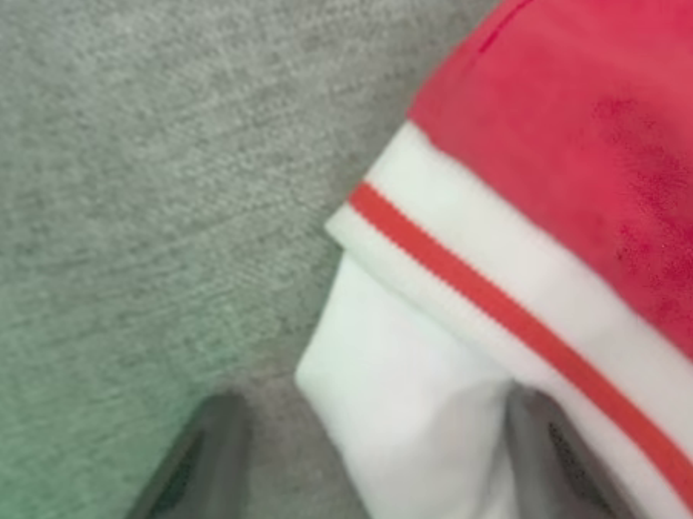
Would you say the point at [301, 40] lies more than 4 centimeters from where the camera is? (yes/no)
Yes.

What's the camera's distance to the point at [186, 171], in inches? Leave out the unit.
3.8

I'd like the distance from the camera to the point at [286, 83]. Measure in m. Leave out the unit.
0.103

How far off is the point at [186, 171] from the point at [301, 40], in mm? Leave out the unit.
24

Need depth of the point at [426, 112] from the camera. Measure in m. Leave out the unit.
0.105

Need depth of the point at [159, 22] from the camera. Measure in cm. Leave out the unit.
10.0

